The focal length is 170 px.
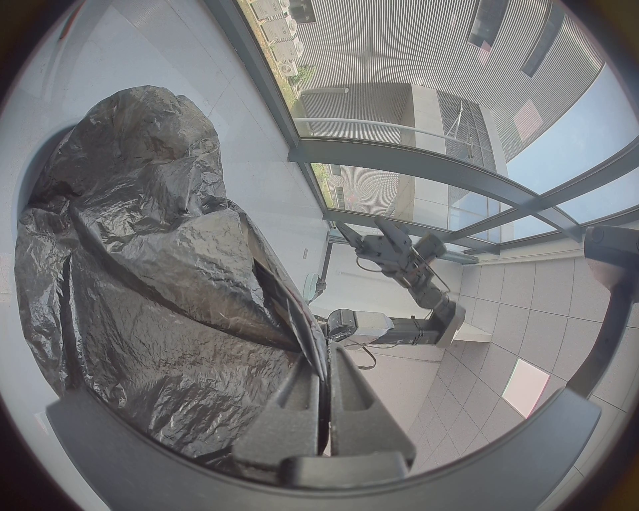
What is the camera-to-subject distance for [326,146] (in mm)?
998

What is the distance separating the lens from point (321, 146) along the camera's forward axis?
39.43 inches
